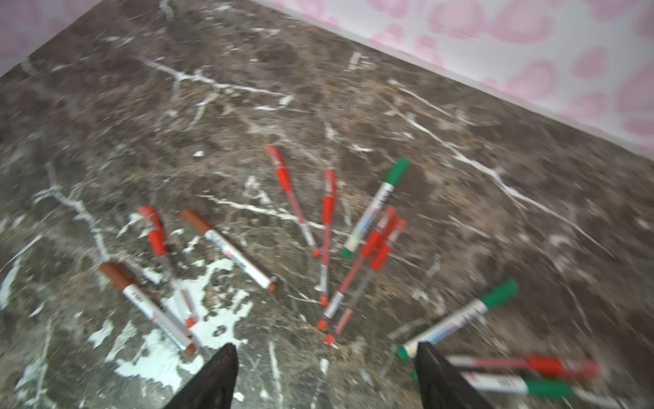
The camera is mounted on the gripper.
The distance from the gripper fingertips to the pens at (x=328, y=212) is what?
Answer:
18.3 centimeters in a straight line.
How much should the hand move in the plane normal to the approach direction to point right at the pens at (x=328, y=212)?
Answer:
It's 0.7 centimeters right and 4.3 centimeters down.
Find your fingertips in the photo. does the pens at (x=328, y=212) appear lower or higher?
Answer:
The pens at (x=328, y=212) is higher in the photo.
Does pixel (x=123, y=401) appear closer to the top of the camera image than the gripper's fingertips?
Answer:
No.
